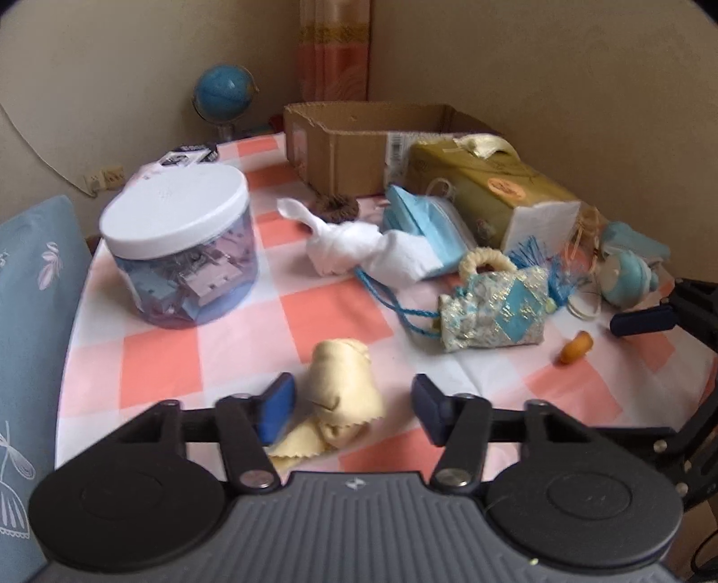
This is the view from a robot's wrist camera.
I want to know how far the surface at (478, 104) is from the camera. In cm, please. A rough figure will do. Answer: 50
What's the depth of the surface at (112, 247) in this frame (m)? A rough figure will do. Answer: 0.15
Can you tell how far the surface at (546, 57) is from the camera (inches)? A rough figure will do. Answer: 13
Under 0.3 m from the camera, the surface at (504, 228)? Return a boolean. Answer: True
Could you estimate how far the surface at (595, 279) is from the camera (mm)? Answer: 243
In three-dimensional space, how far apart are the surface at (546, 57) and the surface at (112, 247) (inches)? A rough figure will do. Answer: 22
